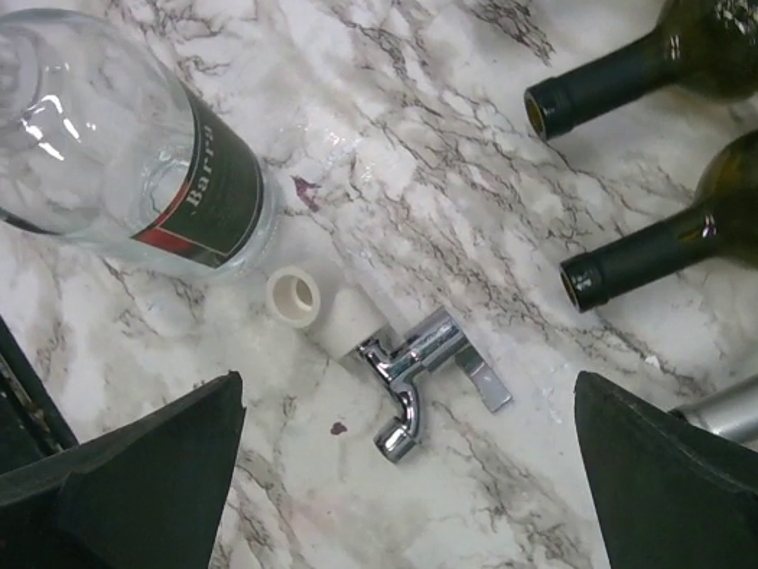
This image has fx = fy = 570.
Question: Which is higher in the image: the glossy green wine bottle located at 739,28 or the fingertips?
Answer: In the image, the glossy green wine bottle located at 739,28 appears higher than the fingertips.

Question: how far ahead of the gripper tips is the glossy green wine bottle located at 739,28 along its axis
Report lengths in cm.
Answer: Estimated 19.7 cm.

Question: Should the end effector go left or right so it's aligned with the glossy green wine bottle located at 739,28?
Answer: Right, no doubt.

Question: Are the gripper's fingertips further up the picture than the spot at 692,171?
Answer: No.

